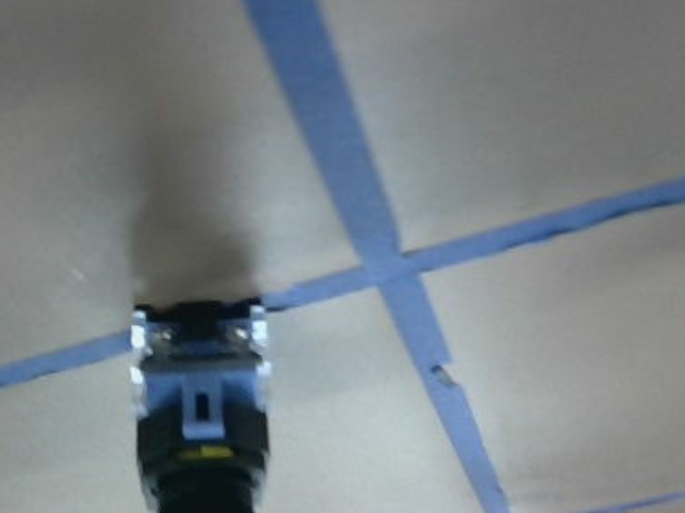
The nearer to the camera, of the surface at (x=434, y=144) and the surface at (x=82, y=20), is the surface at (x=82, y=20).
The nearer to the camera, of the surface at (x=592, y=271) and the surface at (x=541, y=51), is the surface at (x=541, y=51).
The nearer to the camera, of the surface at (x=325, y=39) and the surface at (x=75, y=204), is the surface at (x=325, y=39).
